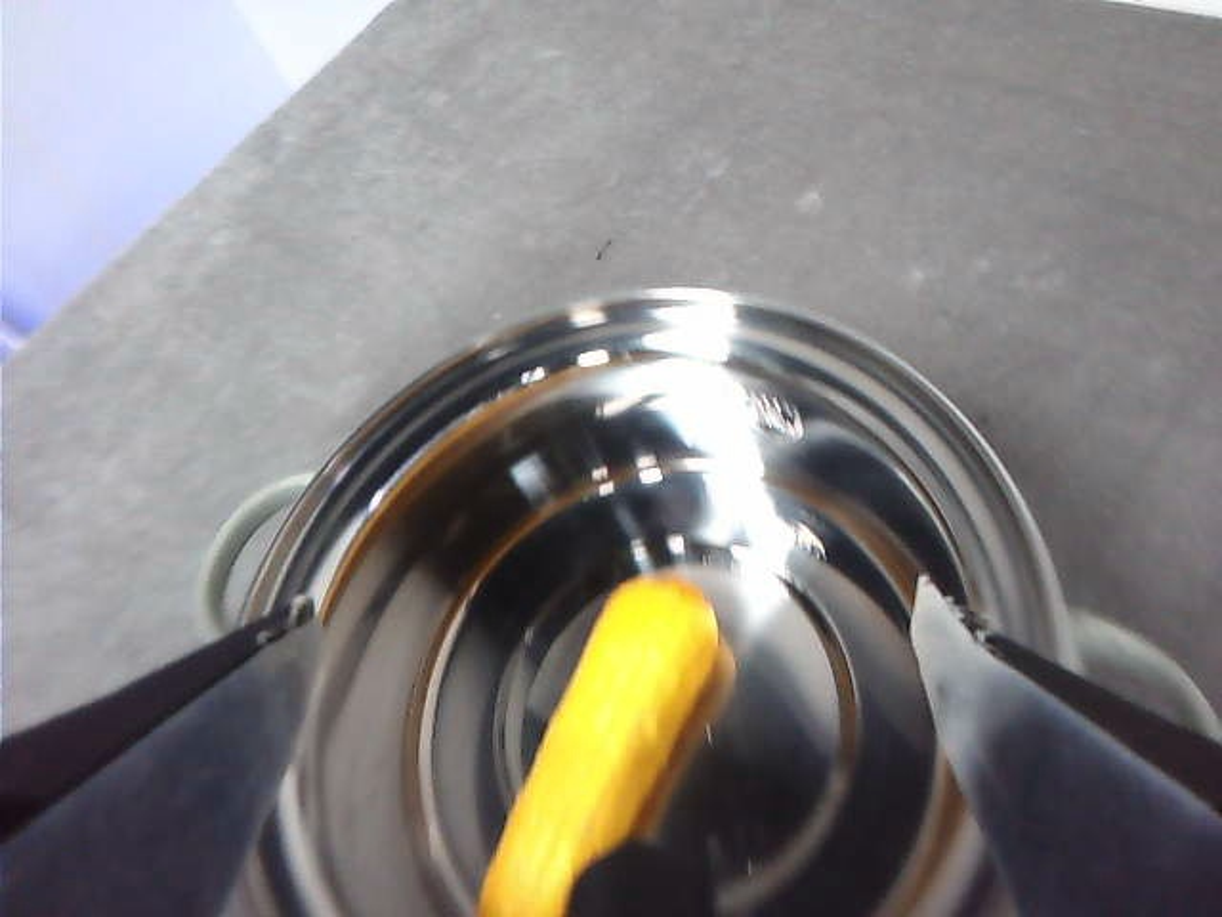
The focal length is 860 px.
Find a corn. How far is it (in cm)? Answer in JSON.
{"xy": [613, 738], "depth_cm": 27.5}
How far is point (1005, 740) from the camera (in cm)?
10.8
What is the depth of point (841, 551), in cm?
30.3
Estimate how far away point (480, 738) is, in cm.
32.3
